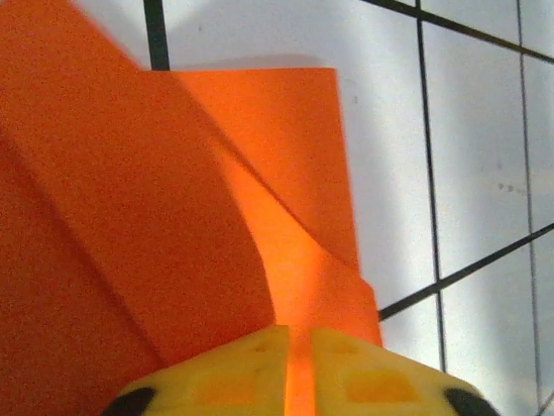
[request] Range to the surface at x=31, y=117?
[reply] 6.6 centimetres.
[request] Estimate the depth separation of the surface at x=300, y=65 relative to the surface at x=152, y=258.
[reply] 2.5 centimetres.
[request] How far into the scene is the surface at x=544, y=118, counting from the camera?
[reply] 22.4 centimetres.
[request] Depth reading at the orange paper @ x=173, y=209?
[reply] 8.2 centimetres.
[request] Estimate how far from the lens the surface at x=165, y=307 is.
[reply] 8.1 centimetres.
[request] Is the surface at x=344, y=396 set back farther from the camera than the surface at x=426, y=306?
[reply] No.
